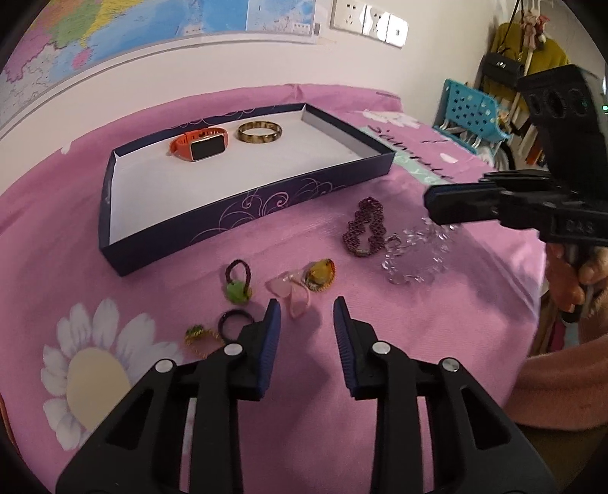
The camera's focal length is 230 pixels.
Does the round green stone near column 235, row 288 miss out on being the more distant of it and the orange watch near column 197, row 144 from the lens?
=> Yes
Suppose a robot drags the orange watch near column 197, row 144 a little to the left. Relative to the image, is that away from the centre or toward the centre?
=> Away from the centre
Would a student be correct in claiming the camera is closer to the round green stone near column 235, row 288 than to the orange watch near column 197, row 144?
=> Yes
Trimming the picture strip by strip from its bottom, does the round green stone near column 235, row 288 survive longer than the orange watch near column 197, row 144?
=> No
Which side of the image centre has room free of the orange watch near column 197, row 144, right or left?
=> Right
